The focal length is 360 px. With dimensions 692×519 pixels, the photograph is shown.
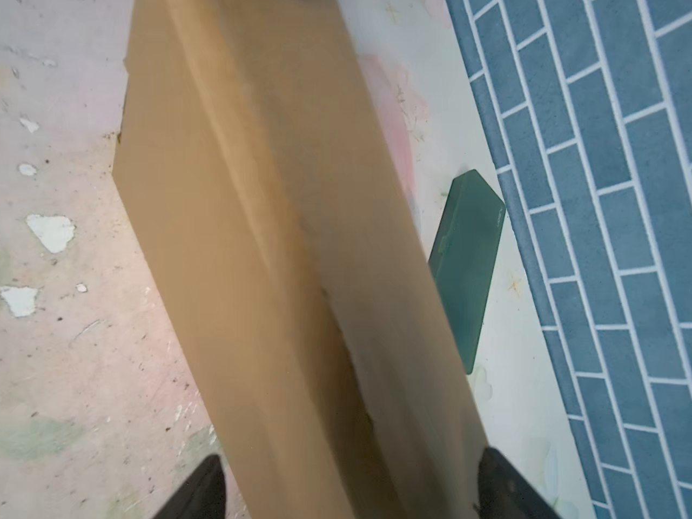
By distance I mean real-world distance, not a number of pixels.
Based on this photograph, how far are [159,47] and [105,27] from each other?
0.18 meters

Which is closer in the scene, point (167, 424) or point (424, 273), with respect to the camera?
point (424, 273)

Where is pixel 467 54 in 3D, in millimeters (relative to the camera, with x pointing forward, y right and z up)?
(507, 168, 264)

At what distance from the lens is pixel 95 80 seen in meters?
0.22

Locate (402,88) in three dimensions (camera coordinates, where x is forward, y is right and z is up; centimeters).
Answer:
(39.0, 6.0, 17.0)

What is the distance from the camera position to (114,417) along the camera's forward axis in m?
0.20

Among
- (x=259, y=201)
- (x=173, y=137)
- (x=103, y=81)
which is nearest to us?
(x=259, y=201)

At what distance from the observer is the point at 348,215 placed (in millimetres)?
93

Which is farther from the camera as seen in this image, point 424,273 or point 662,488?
point 662,488

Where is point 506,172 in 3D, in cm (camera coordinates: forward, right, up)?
(50.6, 22.3, 11.2)

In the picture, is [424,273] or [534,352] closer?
[424,273]

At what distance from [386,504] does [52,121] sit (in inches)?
9.50

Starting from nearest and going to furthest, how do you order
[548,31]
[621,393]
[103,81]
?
[103,81]
[548,31]
[621,393]

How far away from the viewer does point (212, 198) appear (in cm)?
9.9

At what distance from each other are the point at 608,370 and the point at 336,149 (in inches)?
20.88

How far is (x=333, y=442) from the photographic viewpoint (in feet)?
0.28

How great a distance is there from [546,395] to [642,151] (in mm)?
287

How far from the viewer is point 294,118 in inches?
3.45

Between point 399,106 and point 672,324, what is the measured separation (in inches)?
14.84

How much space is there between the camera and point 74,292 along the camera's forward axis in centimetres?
19.5

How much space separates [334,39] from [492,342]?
1.262 ft

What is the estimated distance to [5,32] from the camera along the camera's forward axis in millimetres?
196

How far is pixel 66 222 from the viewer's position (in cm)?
19.8
